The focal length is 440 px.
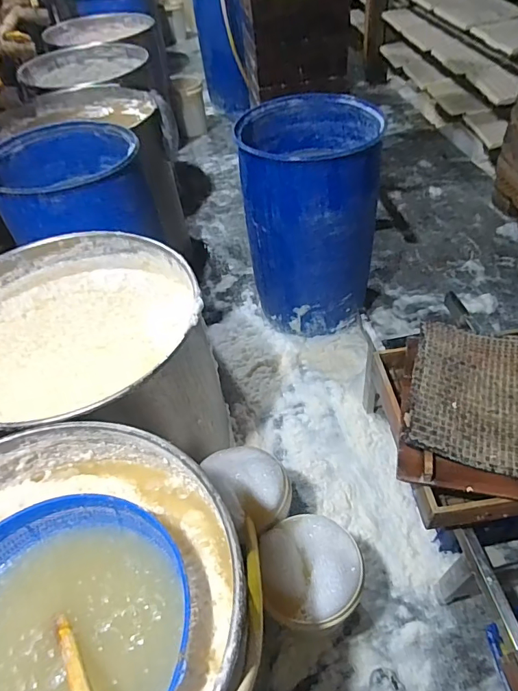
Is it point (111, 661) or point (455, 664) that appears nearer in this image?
point (111, 661)

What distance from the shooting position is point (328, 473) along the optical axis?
1743 mm

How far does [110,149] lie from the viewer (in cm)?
206.4

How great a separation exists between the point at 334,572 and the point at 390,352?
0.693 metres

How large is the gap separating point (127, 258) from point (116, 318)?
287mm

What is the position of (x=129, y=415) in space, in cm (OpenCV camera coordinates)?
(-32.5, 18.5, 112.8)

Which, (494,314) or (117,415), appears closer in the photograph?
(117,415)

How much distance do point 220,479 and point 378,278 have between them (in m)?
1.693

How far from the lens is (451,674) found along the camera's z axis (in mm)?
1201

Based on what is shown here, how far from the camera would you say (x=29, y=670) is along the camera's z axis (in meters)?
0.812

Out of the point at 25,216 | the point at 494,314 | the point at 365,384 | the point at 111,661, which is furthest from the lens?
the point at 494,314

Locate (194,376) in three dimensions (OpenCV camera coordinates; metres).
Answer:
(-0.188, 0.103, 1.342)

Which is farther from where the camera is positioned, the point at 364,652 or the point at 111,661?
the point at 364,652

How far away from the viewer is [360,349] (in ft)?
7.225

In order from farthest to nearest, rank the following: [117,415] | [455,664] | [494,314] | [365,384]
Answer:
[494,314] > [365,384] > [455,664] > [117,415]

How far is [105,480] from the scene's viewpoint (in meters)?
1.083

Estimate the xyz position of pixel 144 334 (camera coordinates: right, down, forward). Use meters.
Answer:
(-0.335, -0.022, 1.364)

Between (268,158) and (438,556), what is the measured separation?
1.573 meters

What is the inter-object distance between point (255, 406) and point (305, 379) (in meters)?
0.278

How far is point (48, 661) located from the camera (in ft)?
2.668

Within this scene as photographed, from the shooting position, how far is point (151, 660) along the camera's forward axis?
2.599 ft

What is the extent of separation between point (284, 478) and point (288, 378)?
81.9cm

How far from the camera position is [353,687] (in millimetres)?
1199
